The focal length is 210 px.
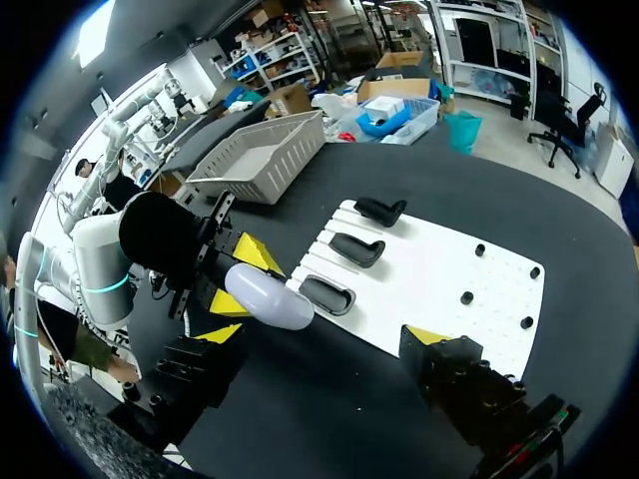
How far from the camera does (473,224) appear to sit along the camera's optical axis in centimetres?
22.0

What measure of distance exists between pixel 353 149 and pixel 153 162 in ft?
10.118

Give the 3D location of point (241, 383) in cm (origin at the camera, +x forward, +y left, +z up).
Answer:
(21.6, 10.6, -17.1)

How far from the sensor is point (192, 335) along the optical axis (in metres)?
0.284

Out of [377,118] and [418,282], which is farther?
[377,118]

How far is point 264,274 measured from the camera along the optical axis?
0.111 meters

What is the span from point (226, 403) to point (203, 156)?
118.4cm

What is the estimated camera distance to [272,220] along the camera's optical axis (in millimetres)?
358

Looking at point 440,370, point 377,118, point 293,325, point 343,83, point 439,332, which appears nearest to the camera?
point 440,370

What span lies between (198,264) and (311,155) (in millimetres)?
346

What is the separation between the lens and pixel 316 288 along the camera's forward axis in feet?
0.691

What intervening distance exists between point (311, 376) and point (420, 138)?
0.677 m

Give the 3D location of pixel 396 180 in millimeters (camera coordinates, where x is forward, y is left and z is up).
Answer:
(306, -115, 111)

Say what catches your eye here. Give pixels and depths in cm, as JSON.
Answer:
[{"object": "case", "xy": [268, 295], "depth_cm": 10.1}]

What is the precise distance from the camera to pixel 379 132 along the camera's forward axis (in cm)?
56.3

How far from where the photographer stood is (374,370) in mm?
181

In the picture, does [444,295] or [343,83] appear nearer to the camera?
[444,295]

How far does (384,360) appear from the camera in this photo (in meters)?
0.184
